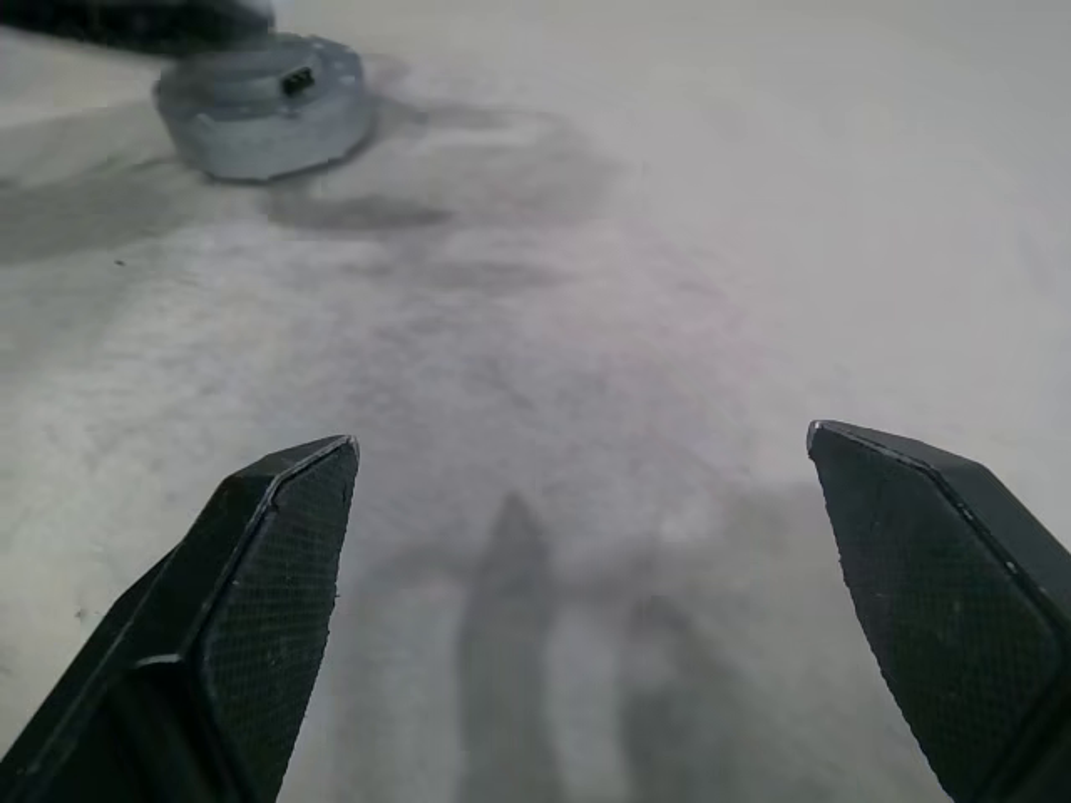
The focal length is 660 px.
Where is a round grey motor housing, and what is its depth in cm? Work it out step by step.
Location: (258, 109)
Endpoints: (169, 135), (364, 80)
Size in pixels = √((364 - 169)² + (135 - 80)²) = 203 px
Real size ≈ 8.5 cm
Distance from the camera = focal length × real size / size in pixels = 660 × 8.5 / 203 = 27.6 cm
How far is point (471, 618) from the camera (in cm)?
14.9
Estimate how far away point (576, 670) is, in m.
0.140
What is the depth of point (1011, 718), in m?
0.061
